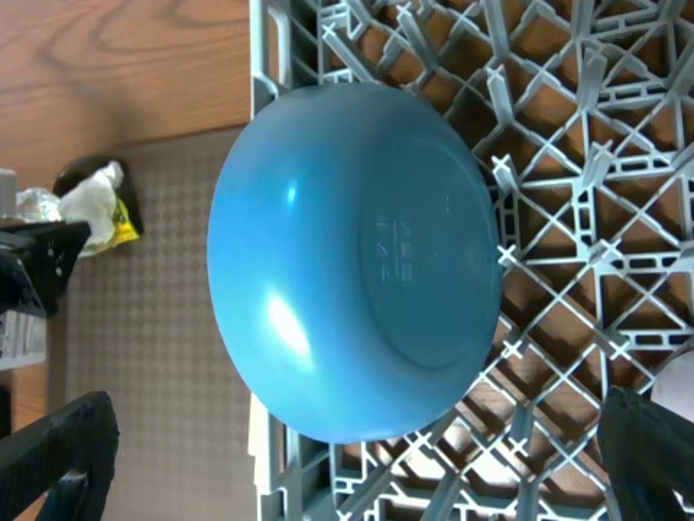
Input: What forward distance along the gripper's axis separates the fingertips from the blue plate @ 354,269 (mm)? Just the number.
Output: 103
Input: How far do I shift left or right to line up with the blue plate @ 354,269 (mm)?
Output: left: 3
